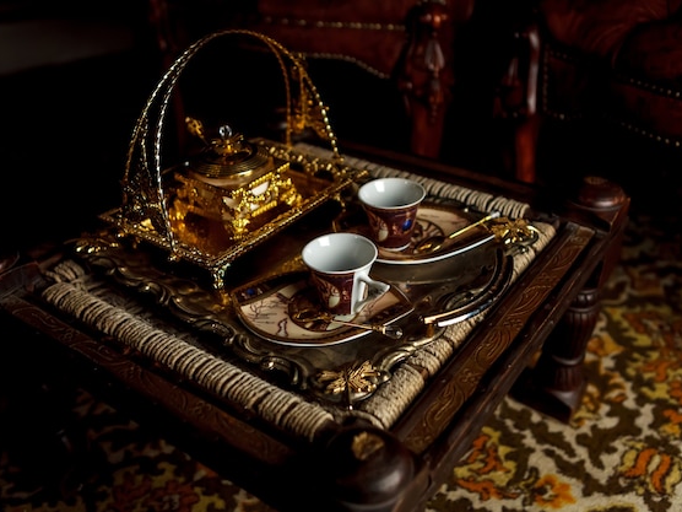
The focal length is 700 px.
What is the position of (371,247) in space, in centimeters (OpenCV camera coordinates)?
(3, -1, 66)

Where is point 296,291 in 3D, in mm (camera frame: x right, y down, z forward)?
(-44, 35, 686)

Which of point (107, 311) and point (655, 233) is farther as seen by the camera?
point (655, 233)

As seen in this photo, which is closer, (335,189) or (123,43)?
(335,189)

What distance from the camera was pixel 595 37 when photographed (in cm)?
119

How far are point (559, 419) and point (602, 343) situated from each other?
19cm

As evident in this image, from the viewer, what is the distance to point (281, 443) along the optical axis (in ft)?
1.71

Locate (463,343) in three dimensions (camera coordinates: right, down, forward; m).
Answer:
(0.11, 0.08, 0.62)

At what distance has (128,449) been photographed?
2.95 feet

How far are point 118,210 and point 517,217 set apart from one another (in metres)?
0.45

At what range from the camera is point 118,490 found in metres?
0.85

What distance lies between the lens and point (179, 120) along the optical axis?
1498mm

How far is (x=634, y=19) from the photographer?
1190 millimetres

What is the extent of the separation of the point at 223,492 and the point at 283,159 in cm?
41

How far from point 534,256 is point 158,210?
390 mm

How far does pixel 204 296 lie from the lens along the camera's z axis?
688mm

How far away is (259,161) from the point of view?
751mm

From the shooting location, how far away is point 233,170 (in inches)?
29.0

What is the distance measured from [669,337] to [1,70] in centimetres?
131

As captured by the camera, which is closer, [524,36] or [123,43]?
[524,36]

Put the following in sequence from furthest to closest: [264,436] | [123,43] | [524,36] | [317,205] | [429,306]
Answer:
[123,43] → [524,36] → [317,205] → [429,306] → [264,436]

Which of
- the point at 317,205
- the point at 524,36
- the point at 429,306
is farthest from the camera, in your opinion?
the point at 524,36

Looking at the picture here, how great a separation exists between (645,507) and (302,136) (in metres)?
0.64
